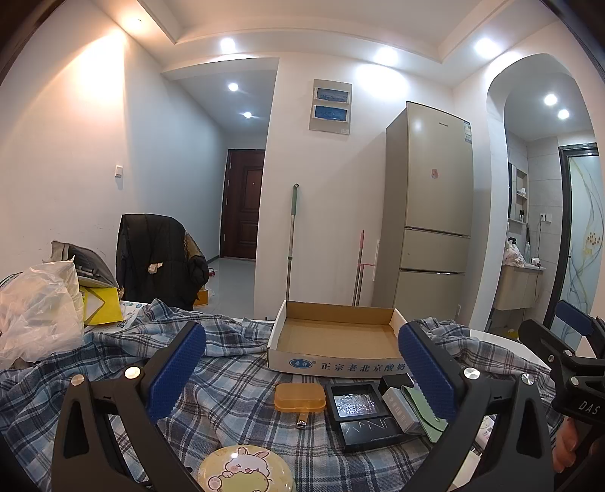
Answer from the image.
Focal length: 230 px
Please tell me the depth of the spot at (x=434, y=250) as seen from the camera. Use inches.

about 49.8in

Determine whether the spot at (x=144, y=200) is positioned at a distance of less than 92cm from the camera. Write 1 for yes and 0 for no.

0

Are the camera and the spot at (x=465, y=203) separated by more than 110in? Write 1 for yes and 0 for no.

0

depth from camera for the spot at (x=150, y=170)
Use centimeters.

about 188.4cm

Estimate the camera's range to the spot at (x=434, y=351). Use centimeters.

about 7.6cm

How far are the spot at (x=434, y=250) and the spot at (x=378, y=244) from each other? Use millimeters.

about 525mm

